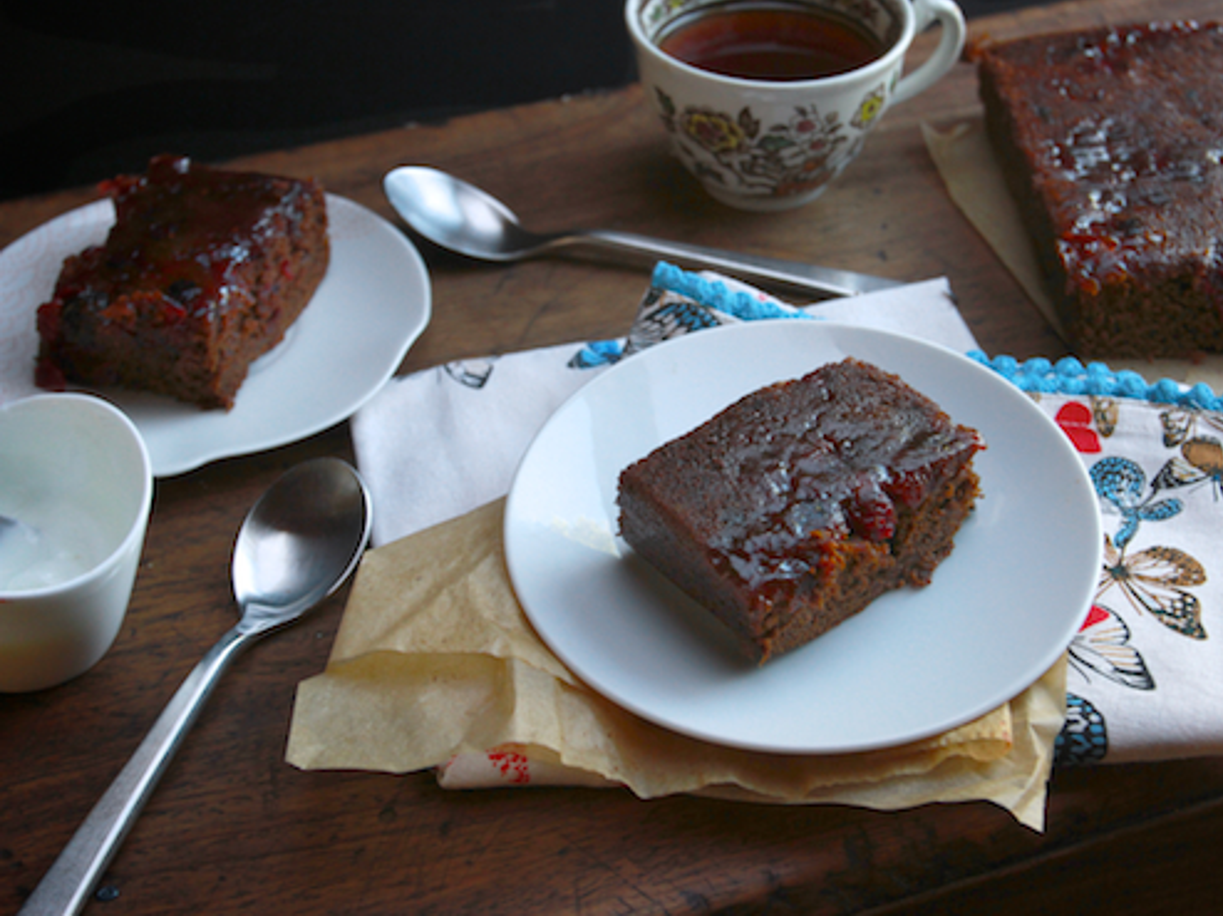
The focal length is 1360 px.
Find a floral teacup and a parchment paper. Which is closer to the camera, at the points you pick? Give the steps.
Floral teacup: pixel (780, 107), depth ≈ 46.5 cm
Parchment paper: pixel (517, 693), depth ≈ 32.4 cm
Compare the depths: 32.4 < 46.5
Answer: parchment paper
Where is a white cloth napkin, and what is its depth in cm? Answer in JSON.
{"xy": [1134, 445], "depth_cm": 40.2}
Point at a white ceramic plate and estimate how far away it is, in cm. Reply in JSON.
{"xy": [874, 649], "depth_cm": 33.7}
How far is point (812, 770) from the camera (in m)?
0.324
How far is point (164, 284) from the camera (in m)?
0.422
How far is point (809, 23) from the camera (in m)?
0.514
